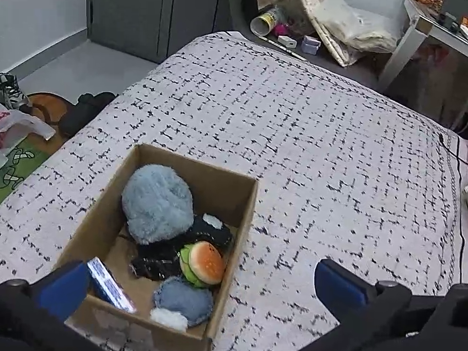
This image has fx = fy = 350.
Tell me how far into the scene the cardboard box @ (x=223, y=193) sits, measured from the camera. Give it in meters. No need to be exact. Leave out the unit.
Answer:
0.41
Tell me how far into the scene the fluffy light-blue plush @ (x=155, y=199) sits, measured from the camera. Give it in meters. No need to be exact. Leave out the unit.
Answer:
0.36
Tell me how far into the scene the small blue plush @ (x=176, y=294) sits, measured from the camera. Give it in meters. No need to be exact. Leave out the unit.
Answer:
0.35
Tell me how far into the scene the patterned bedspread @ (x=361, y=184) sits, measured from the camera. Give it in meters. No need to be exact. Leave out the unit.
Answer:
0.52
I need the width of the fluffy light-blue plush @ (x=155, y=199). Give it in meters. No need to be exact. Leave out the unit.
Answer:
0.08
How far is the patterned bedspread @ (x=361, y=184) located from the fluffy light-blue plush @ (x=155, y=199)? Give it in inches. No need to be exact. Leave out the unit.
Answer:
13
